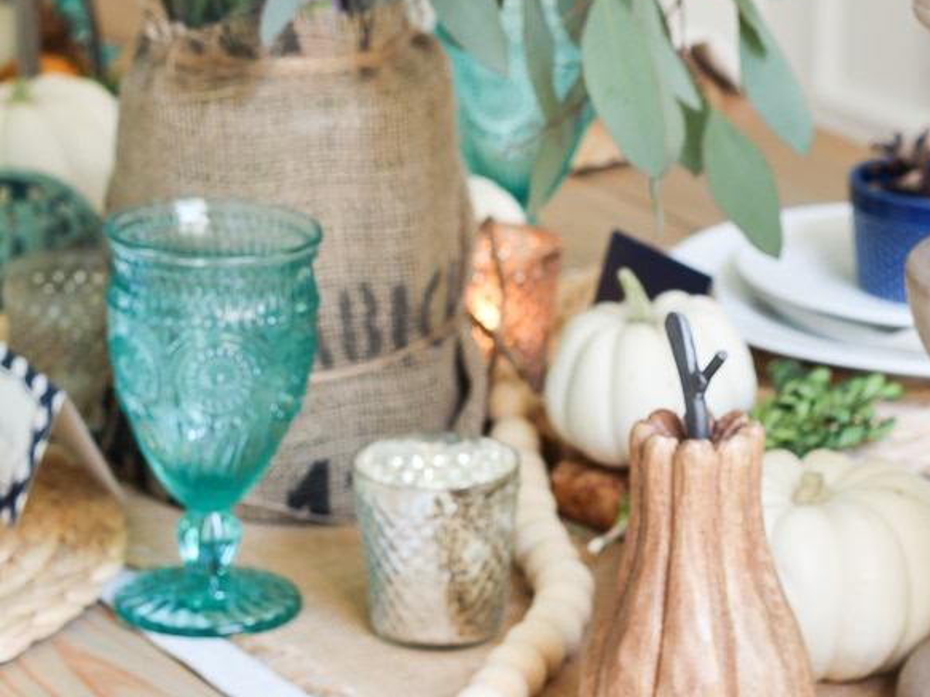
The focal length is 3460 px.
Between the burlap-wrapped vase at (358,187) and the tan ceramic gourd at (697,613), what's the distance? roughly 0.32 meters
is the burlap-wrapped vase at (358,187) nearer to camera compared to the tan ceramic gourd no
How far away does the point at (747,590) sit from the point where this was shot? roughly 1.24 meters
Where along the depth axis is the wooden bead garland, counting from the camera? roughly 1.33 meters
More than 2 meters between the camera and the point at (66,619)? no
